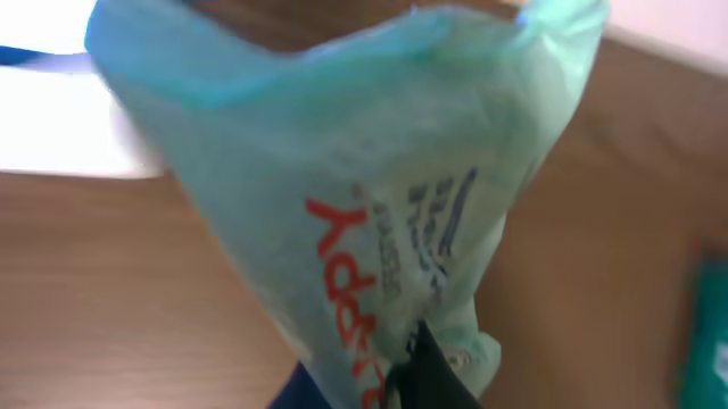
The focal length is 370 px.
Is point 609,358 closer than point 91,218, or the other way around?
point 91,218

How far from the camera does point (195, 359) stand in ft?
0.561

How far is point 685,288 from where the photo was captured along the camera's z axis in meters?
0.314

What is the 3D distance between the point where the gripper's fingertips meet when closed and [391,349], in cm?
2.6

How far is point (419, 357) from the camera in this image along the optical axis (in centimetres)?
6.8

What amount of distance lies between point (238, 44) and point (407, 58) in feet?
0.305

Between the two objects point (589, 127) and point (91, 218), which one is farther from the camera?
point (589, 127)

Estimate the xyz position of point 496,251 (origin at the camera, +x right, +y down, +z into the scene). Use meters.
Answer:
(0.089, 0.032, 0.241)

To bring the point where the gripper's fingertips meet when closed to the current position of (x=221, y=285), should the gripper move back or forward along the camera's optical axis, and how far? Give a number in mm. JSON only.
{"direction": "forward", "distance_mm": 83}

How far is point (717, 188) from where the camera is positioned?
1.135 feet

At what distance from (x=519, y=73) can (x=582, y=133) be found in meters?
0.085

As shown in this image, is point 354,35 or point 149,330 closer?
point 149,330

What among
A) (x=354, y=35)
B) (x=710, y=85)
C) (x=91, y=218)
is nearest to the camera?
(x=91, y=218)

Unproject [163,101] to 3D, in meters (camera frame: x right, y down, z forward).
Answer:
(-0.091, -0.047, 0.170)

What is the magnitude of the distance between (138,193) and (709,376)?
41.8 cm

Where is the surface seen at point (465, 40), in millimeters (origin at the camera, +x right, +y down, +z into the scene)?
(65, -101, 227)

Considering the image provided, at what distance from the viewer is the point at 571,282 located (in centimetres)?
26.4

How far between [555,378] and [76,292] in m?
0.285

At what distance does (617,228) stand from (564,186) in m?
0.063

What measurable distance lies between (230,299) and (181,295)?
2.2 centimetres

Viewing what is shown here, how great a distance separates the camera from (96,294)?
0.522 feet

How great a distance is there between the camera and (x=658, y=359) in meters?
0.292

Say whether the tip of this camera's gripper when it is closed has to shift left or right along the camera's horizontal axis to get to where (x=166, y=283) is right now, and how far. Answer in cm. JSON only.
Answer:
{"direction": "left", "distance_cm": 8.9}

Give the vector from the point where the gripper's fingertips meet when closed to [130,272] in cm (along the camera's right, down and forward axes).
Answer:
(-10.3, -0.4, 7.0)

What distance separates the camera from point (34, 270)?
152 mm

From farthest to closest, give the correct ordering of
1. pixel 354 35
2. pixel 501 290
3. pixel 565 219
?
pixel 565 219 → pixel 501 290 → pixel 354 35

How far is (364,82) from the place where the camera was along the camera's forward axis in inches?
7.78
